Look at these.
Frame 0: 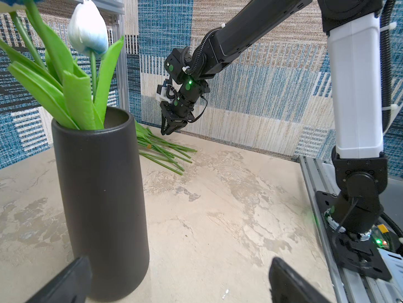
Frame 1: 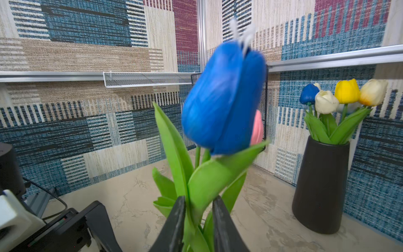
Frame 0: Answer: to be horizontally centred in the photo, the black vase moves right.
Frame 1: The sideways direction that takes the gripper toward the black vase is right.
